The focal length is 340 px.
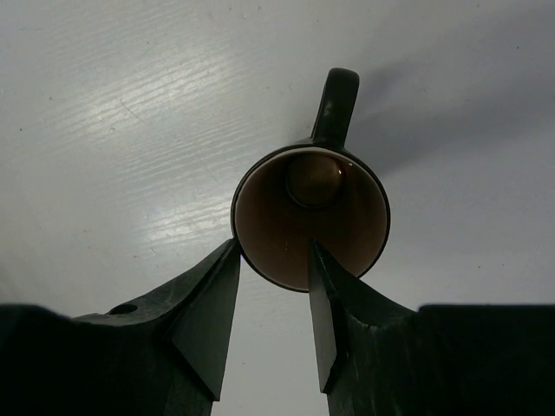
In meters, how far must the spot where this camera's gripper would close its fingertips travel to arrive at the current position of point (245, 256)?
0.013

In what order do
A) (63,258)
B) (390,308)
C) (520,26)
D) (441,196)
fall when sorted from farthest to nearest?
(63,258), (441,196), (520,26), (390,308)

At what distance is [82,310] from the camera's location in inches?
11.11

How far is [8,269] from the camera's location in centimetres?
27.4

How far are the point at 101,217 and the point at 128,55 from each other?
115mm

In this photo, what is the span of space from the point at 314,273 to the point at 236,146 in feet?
0.408

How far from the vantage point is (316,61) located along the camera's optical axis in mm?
194

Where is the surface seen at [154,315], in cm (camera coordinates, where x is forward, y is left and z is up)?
(7.0, 2.7, -2.3)

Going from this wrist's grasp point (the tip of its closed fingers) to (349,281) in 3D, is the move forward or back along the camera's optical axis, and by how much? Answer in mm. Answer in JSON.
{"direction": "back", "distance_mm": 53}

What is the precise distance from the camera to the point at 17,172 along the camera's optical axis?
241 mm

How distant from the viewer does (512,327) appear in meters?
0.032

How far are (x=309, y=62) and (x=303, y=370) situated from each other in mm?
235

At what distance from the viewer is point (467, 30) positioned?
0.592ft

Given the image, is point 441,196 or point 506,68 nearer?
point 506,68

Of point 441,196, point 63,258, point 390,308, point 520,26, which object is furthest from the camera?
point 63,258

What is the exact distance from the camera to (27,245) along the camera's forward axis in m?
0.264

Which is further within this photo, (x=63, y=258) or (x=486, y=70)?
(x=63, y=258)

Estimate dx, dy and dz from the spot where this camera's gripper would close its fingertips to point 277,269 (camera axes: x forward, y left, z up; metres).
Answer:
(0.012, -0.002, -0.011)

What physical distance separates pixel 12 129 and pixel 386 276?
27.7cm

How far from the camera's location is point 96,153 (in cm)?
22.9

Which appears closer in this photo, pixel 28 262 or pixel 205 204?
pixel 205 204

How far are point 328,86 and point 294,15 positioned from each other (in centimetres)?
7.7

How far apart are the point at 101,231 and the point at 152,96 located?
4.35 inches

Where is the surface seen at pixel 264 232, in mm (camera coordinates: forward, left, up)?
(175, 10, -14)

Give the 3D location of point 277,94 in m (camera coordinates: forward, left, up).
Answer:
(0.203, 0.004, 0.067)

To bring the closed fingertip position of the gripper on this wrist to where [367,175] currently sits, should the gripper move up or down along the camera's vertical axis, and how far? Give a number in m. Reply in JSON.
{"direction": "up", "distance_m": 0.031}

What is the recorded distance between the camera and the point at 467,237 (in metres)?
0.223
